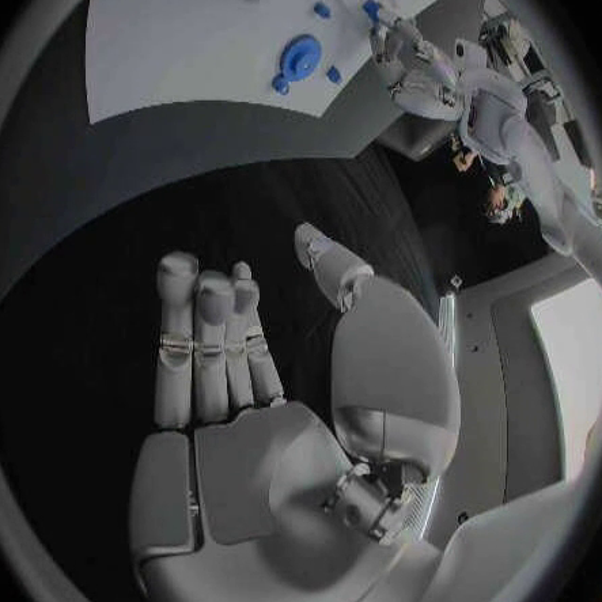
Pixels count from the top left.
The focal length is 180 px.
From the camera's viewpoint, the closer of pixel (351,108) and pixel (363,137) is pixel (351,108).
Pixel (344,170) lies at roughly 135.3 centimetres from the camera.
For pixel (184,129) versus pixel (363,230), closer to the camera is pixel (184,129).
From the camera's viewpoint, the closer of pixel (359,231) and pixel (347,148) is pixel (347,148).
